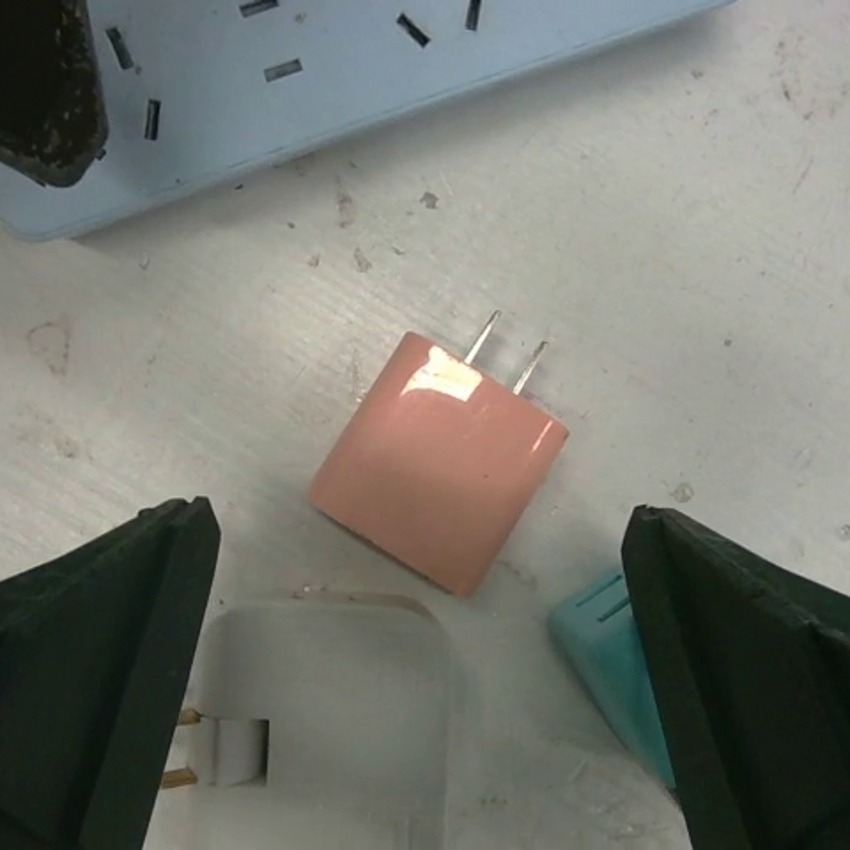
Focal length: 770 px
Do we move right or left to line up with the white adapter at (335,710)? Left
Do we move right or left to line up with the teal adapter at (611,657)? Right
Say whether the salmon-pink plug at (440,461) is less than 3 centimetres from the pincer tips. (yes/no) Yes
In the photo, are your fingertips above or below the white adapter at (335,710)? Above
